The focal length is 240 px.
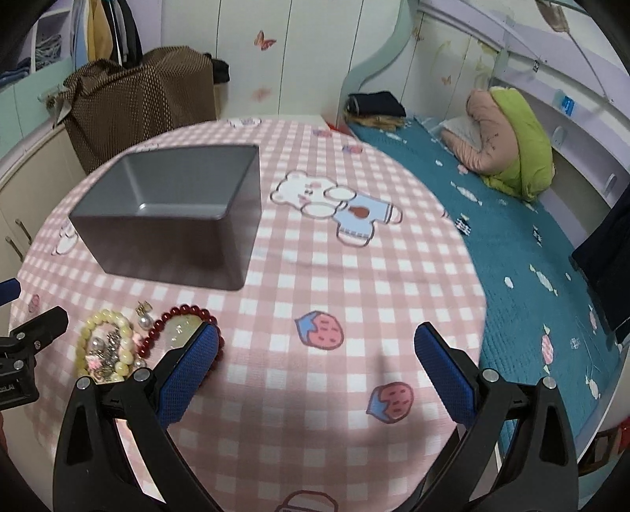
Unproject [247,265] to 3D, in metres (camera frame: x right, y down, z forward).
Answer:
(-0.050, 0.007, 0.176)

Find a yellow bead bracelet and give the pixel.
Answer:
(106, 317)

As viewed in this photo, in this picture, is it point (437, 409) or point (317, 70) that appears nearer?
point (437, 409)

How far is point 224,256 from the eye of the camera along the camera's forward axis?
140 mm

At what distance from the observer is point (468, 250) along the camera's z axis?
645 millimetres

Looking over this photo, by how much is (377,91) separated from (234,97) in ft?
2.908

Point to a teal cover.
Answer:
(532,243)

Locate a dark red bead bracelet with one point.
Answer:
(185, 310)

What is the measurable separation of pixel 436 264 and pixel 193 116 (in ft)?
3.260

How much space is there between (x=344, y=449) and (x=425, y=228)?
8.42 inches

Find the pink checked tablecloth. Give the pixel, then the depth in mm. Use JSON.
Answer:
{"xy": [335, 275], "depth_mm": 186}

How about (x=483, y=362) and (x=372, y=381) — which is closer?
(x=372, y=381)

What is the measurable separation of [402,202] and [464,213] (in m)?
0.697

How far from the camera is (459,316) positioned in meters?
0.168

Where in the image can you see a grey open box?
(173, 212)

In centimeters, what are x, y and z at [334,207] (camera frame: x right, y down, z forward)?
(2.0, -4.9, 24.0)

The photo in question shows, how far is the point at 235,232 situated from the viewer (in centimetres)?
13.8

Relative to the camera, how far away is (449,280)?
19.1 cm

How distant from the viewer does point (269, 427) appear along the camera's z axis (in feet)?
0.364

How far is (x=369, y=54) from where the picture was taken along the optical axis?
3.489 feet

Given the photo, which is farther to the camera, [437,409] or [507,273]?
[507,273]

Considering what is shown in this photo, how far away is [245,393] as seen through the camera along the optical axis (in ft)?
0.402
